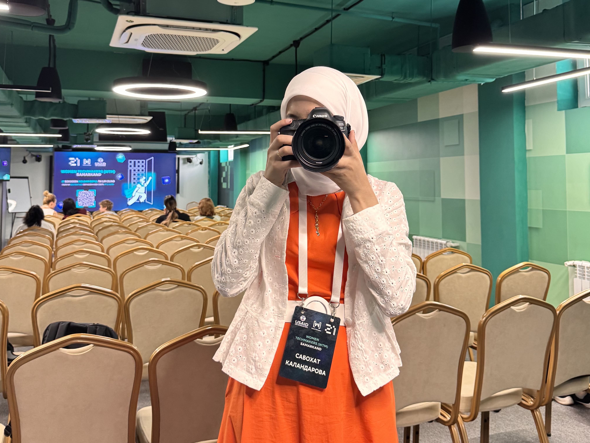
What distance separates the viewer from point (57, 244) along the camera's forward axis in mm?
6469

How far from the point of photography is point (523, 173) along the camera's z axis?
650cm

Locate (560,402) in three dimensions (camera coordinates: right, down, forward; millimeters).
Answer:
(1933, 1317, 3579)

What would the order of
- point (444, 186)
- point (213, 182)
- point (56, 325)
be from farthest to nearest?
1. point (213, 182)
2. point (444, 186)
3. point (56, 325)

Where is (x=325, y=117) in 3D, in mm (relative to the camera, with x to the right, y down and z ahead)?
(65, -224, 1052)

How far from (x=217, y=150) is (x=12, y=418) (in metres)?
20.0

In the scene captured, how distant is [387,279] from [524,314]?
1774 mm

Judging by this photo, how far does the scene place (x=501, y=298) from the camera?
12.7ft

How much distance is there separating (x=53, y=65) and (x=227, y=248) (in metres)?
7.67

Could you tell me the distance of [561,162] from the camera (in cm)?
595

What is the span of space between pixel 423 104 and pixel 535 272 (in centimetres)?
519

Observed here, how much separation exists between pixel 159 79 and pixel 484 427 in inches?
182

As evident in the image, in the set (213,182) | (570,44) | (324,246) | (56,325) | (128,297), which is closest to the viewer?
(324,246)

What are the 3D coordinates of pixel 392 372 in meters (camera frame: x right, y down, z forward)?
(0.23, 0.35, 1.13)

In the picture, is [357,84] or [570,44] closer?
[570,44]

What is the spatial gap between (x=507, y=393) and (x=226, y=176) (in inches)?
760

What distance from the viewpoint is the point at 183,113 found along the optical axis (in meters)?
15.6

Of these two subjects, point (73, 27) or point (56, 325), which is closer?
point (56, 325)

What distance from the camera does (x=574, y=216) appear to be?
226 inches

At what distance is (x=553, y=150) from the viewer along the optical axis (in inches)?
240

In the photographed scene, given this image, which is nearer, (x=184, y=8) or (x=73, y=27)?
(x=184, y=8)

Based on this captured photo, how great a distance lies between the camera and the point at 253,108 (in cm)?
1344

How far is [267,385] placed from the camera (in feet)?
3.68
